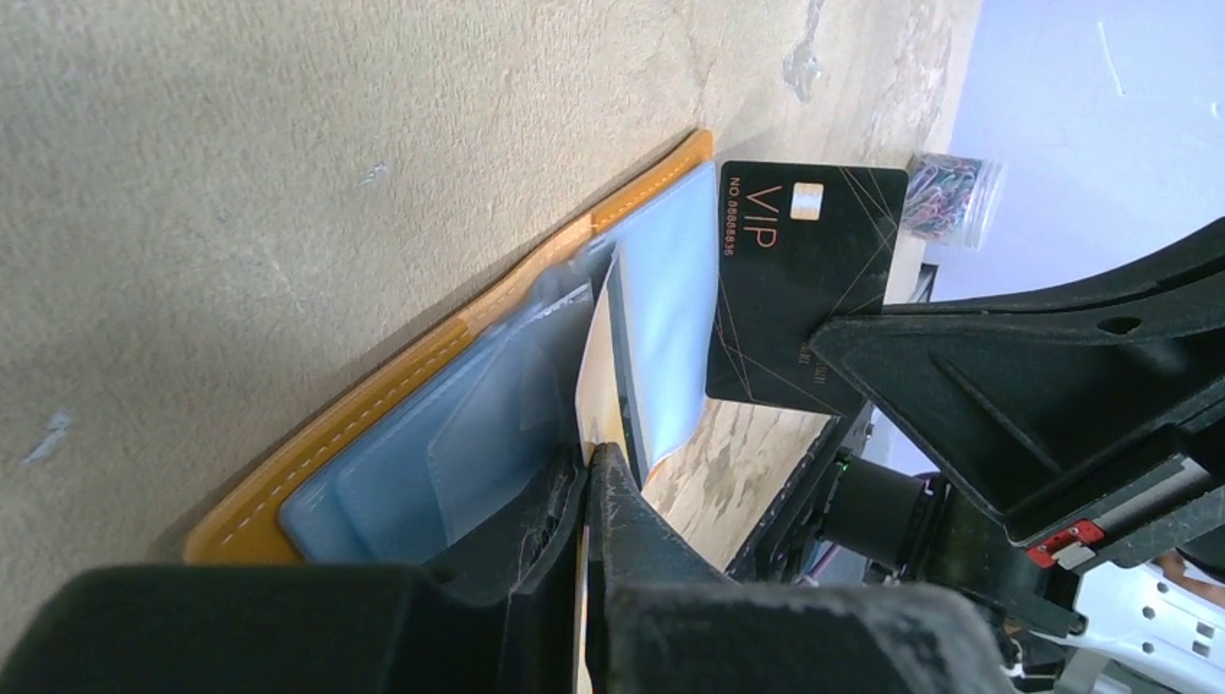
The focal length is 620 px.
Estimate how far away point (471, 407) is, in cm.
12.8
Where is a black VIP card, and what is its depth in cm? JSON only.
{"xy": [795, 275], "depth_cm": 19.7}
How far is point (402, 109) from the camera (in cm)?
10.1
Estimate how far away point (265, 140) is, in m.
0.085
